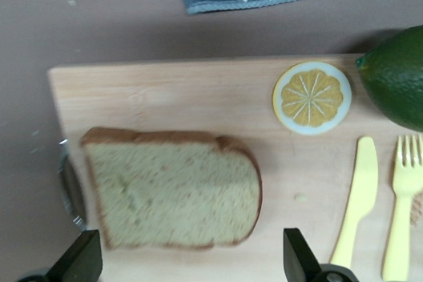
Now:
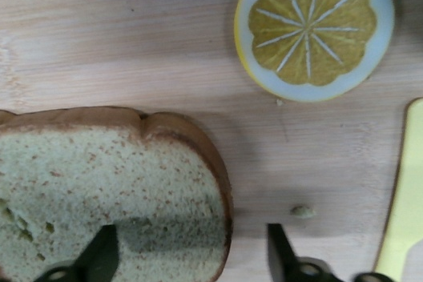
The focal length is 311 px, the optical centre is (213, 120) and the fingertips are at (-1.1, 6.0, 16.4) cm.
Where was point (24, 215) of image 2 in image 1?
[135, 194]
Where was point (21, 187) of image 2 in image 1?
[139, 175]
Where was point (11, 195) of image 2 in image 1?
[131, 181]
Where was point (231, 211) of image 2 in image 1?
[262, 195]
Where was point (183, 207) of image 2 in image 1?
[236, 191]
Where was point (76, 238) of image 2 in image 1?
[165, 209]
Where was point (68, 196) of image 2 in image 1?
[167, 182]
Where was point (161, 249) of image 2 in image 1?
[217, 217]
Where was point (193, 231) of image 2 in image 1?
[239, 206]
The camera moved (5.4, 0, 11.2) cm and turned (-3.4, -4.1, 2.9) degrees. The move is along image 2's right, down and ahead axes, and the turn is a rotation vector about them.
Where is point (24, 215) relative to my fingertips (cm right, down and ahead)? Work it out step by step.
Same point in image 1: (135, 194)
Lens distortion: small
With the camera's turn undone = (135, 194) rotated by (3.4, 4.1, -2.9) degrees = (162, 177)
Disparity in x = 162 - 24 = 138 px
Pixels from centre = 162 - 213 = -51 px
Depth = (focal length * move right - pixels from centre * move ahead) / disparity = (311 * 5.4 - (-51) * 11.2) / 138 = (1679.4 - (-571.2)) / 138 = 2250.6 / 138 = 16.3 cm
Right of the camera ~ -10.0 cm
Down from the camera ~ 5.1 cm
From the fingertips = (right, down, depth) - fingertips = (-10.0, 5.1, 16.3) - (-1.1, 6.0, 16.4) = (-8.9, -0.9, -0.1) cm
Would the fingertips close on that exact spot? no
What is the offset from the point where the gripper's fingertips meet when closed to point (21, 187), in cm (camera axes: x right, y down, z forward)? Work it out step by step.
Same point in image 1: (139, 175)
Lens distortion: small
With the camera's turn undone = (139, 175) rotated by (3.4, 4.1, -2.9) degrees = (165, 159)
Disparity in x = 165 - 21 = 144 px
Pixels from centre = 165 - 213 = -48 px
Depth = (focal length * move right - pixels from centre * move ahead) / disparity = (311 * 5.4 - (-48) * 11.2) / 144 = (1679.4 - (-537.6)) / 144 = 2217 / 144 = 15.4 cm
Right of the camera = (x - centre x) * depth / focal length = (21 - 213) * 15.4 / 311 = -9.5 cm
Down from the camera = (y - centre y) * depth / focal length = (187 - 120) * 15.4 / 311 = 3.3 cm
From the fingertips = (right, down, depth) - fingertips = (-9.5, 3.3, 15.4) - (-1.1, 6.0, 16.4) = (-8.4, -2.7, -1.0) cm
Would the fingertips close on that exact spot? no
